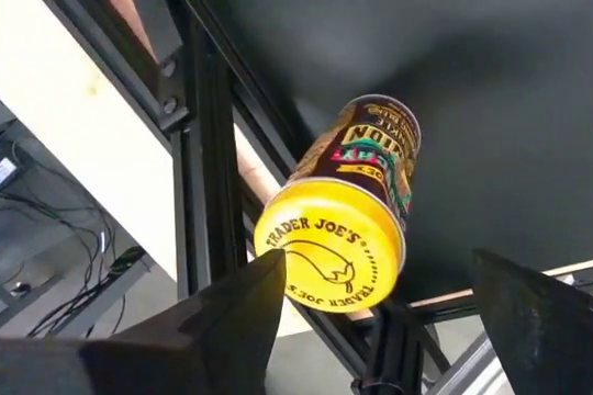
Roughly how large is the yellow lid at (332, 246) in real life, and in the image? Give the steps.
Real size ~ 4.6 cm
Opposite edges: (263, 212), (396, 278)
Apparent size = sqrt((396 - 263)**2 + (278 - 212)**2) = 148 px
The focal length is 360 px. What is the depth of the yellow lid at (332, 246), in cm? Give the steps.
Distance from the camera = focal length * real size / apparent size = 360 * 4.6 / 148 = 11.2 cm
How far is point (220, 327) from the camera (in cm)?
6.3
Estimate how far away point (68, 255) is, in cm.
158.0
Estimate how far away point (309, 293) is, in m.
0.119
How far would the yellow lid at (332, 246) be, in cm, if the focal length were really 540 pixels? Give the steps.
Distance from the camera = focal length * real size / apparent size = 540 * 4.6 / 148 = 16.8 cm
